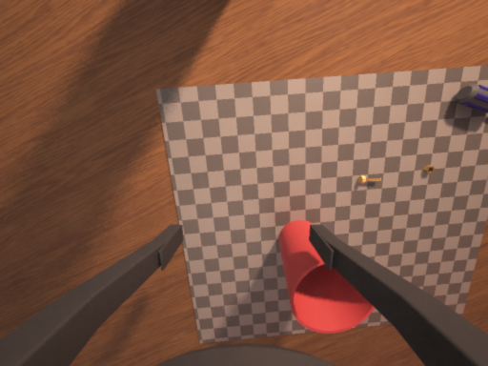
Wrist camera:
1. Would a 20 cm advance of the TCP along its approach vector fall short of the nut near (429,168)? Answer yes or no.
No.
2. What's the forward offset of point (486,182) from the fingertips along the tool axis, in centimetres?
9.9 cm along the approach axis.
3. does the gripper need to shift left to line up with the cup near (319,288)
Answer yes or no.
No.
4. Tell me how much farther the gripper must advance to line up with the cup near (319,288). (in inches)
Close to 1.4 in.
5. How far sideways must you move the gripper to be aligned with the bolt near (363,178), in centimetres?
About 14.8 cm right, I think.
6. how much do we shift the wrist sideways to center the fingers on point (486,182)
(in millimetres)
About 325 mm right.
